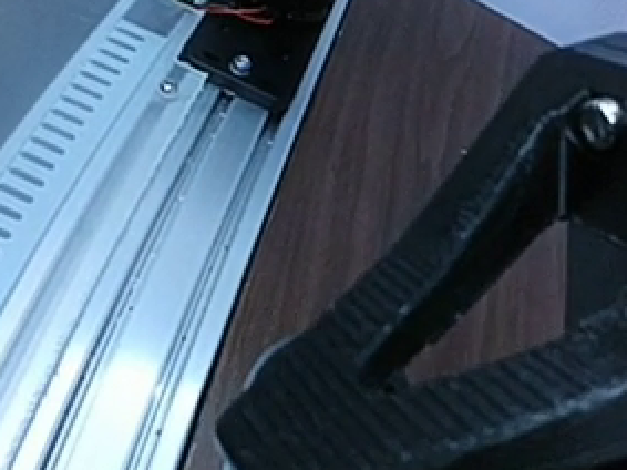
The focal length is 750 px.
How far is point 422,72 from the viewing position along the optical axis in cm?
50.8

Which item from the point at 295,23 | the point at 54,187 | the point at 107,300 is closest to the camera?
the point at 107,300

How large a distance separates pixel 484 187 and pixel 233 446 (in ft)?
0.15

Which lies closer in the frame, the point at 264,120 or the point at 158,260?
the point at 158,260

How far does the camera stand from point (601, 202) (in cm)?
9.7

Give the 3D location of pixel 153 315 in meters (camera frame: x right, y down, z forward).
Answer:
(-0.068, 0.035, 0.317)

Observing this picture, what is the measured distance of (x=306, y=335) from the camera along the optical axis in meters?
0.09

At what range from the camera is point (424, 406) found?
74 mm

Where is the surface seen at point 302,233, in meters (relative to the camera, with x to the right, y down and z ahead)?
(-0.005, -0.001, 0.378)

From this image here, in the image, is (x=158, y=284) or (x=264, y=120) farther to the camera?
(x=264, y=120)

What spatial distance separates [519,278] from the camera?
1.367ft

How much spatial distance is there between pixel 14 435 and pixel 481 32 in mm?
469

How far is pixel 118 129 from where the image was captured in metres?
0.37

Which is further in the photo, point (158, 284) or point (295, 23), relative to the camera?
point (295, 23)

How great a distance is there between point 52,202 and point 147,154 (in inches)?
2.33

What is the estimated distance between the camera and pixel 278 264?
1.184 feet

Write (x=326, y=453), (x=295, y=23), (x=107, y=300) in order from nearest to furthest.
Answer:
(x=326, y=453), (x=107, y=300), (x=295, y=23)

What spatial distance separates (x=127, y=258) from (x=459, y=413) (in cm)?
27.4

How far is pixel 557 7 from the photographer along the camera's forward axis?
64.6cm

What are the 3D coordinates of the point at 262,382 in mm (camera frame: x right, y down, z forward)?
(-6, 17, 84)

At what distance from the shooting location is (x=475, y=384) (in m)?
0.07

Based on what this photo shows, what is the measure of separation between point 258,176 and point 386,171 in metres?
0.08

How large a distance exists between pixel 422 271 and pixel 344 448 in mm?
25
